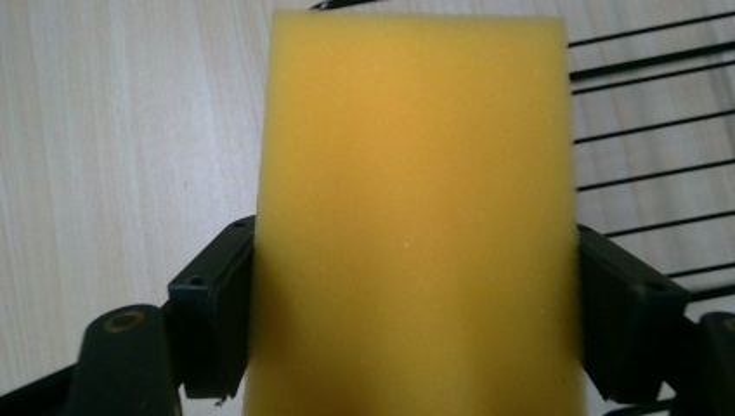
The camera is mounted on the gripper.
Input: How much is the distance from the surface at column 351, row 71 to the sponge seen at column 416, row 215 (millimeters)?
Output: about 32mm
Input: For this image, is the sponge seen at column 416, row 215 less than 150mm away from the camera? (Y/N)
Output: Y
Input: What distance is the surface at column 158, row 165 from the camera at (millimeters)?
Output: about 176mm
